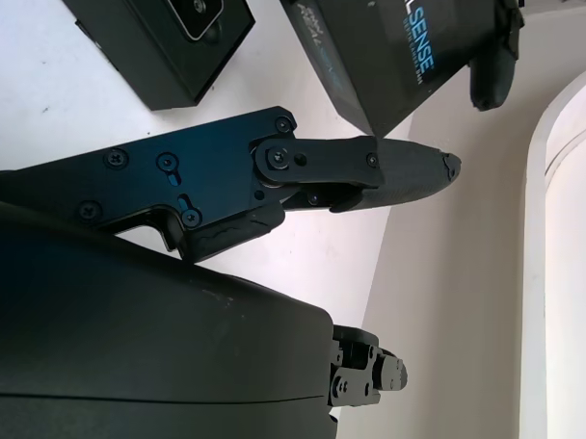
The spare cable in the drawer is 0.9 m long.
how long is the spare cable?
0.9 m
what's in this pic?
A wrist-camera view of a black robotic hand with jointed fingers, near two dark boxes on a white surface.
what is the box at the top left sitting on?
a white surface
What's the distance from my viewpoint to the spot at pixel (44,114) (cm)? Round it. Leave out the unit.
18
From the camera's point of view, is the spot at pixel (209,148) or the spot at pixel (227,94) farther away?
spot at pixel (227,94)
Please report the distance between the lens and the box at (160,33). (Unit: cm) Round it. Leave out the unit.
19
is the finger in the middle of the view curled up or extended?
extended
So how far away from us is the spot at pixel (567,134) in this picture (cm)? Round it. Leave out the unit.
93
